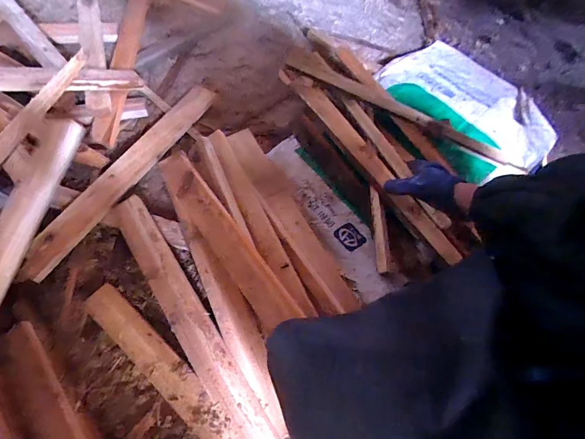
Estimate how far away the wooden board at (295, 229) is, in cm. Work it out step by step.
Edge pixels: (241, 131), (343, 313)
True size ≈ 38.1 cm
Size in pixels = √((343 − 241)² + (313 − 131)²) = 209 px
Focal length ≈ 330 px
Distance = focal length × true size / size in pixels = 330 × 38.1 / 209 = 60.2 cm
